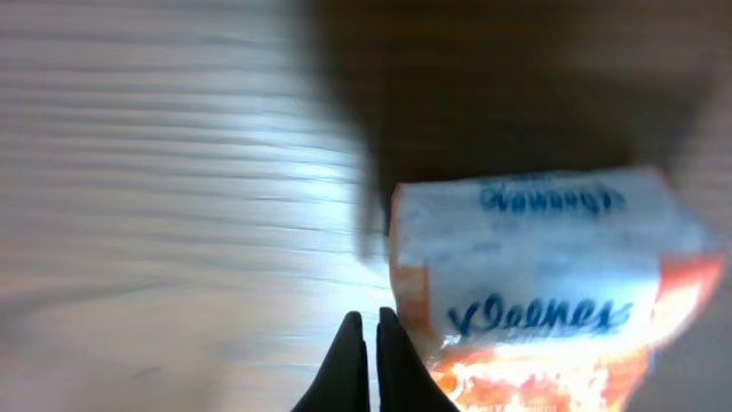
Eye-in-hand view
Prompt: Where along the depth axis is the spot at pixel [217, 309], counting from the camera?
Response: 0.131 m, roughly.

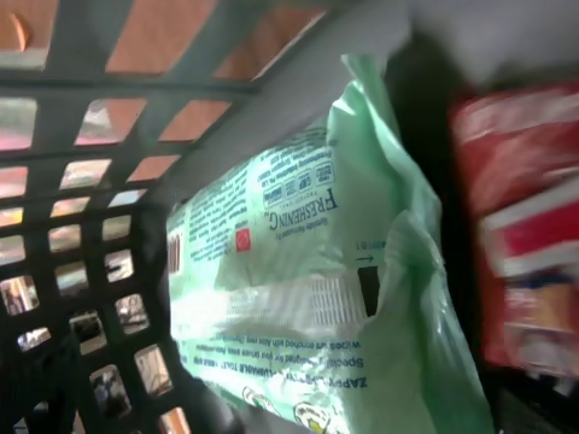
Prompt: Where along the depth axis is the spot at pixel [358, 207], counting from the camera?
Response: 0.076 m, roughly.

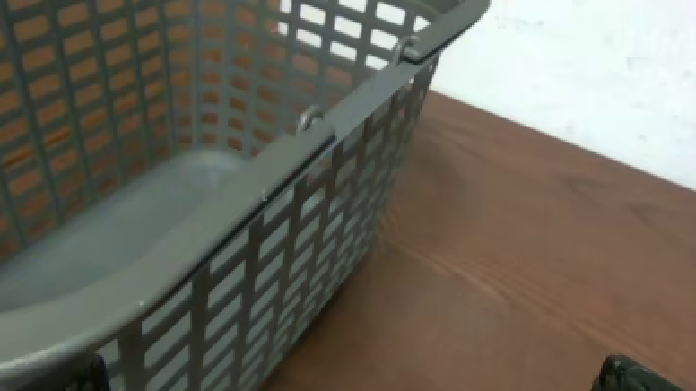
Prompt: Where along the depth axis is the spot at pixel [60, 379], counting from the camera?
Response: 0.084 m, roughly.

